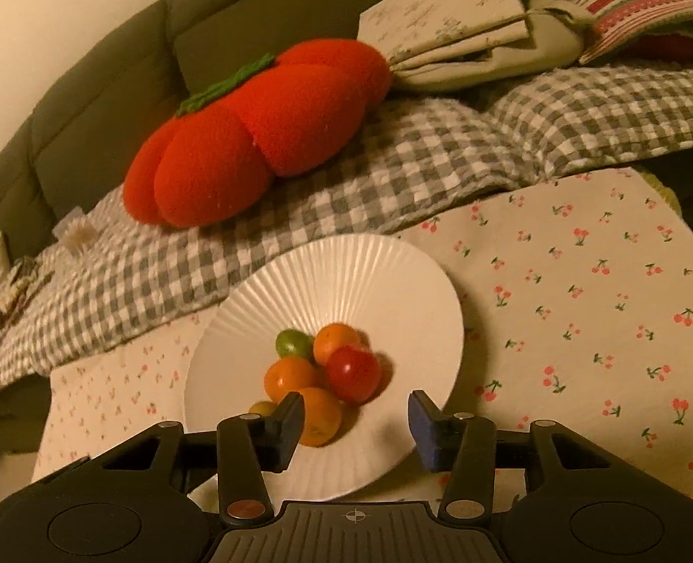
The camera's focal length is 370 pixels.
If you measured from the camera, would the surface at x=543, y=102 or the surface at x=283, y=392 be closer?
surface at x=283, y=392

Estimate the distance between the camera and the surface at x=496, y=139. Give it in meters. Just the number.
0.352

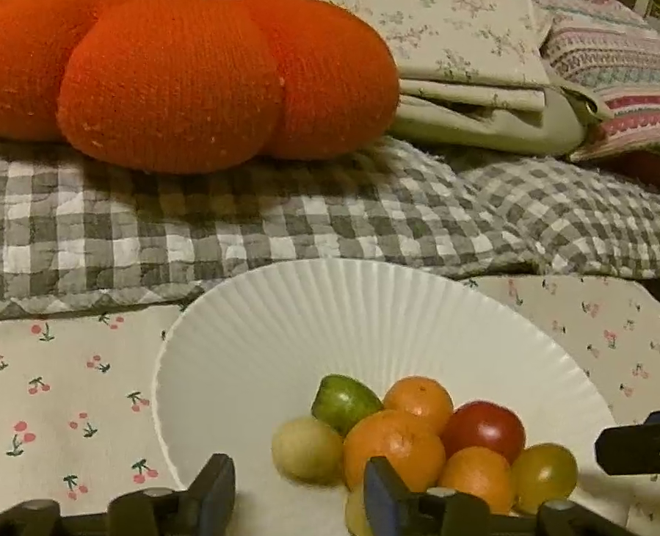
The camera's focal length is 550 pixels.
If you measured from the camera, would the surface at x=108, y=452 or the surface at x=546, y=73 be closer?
surface at x=108, y=452

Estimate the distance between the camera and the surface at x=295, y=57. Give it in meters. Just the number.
0.321

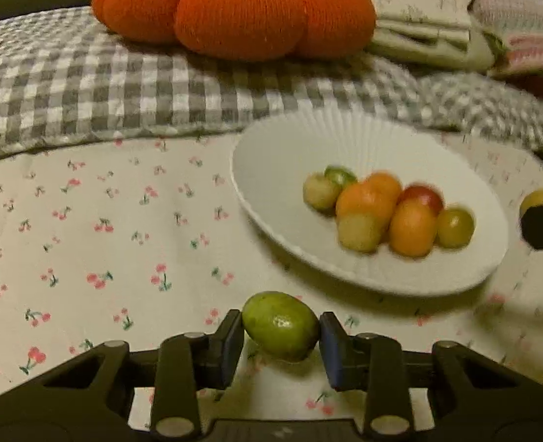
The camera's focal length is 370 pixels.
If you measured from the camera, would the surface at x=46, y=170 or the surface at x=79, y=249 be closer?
surface at x=79, y=249

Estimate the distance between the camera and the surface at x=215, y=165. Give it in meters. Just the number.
0.307

